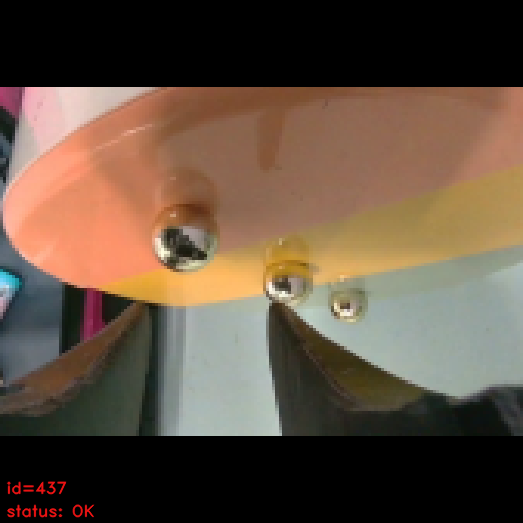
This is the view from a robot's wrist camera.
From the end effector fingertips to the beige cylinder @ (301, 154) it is 6.5 centimetres.
